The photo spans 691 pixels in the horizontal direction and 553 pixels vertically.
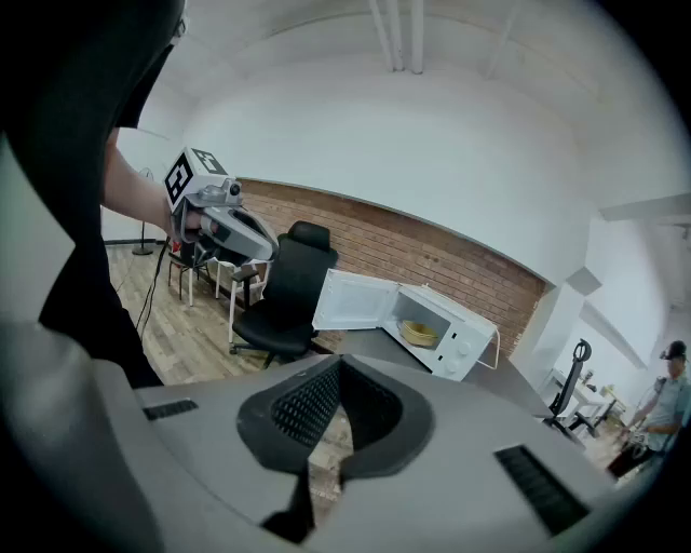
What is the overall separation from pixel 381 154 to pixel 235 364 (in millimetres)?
1876

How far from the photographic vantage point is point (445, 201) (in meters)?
0.933

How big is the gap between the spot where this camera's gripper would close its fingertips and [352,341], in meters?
0.564

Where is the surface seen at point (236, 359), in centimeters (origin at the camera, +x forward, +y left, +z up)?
(105.7, 84.8, -64.8)

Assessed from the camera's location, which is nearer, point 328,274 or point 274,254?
point 274,254

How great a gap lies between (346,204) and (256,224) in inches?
45.13

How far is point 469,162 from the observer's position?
835 millimetres

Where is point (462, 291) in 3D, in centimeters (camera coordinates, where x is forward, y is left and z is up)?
(108.8, -88.8, -11.5)

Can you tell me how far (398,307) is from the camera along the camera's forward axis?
2.637 feet

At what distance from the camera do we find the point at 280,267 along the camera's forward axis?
1.243m

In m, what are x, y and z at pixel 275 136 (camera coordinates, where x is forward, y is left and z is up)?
(1.191, 0.656, 1.310)

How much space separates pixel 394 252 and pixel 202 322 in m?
1.827

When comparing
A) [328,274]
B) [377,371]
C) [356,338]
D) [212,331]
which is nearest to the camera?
[377,371]

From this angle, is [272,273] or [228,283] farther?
[228,283]

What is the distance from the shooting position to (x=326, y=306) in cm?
59.2

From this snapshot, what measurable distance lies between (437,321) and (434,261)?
0.510m

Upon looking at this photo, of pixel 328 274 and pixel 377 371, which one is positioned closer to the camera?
pixel 377 371

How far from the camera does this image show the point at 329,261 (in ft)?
4.185

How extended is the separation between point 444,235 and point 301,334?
3.975ft

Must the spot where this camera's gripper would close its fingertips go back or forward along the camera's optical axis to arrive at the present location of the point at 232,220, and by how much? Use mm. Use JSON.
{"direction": "forward", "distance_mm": 69}

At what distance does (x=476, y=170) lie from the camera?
828 mm

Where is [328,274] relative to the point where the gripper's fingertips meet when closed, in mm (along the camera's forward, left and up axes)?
(469, 53, 57)

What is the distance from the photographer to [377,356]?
57.9 centimetres

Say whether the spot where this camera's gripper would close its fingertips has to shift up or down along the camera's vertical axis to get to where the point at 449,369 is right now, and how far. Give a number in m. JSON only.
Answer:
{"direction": "down", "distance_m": 0.268}

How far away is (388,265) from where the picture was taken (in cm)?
122.5

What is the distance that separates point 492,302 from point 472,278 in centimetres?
28.2

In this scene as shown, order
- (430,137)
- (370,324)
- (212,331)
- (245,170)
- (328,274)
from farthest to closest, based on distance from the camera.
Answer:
(245,170) → (212,331) → (430,137) → (370,324) → (328,274)
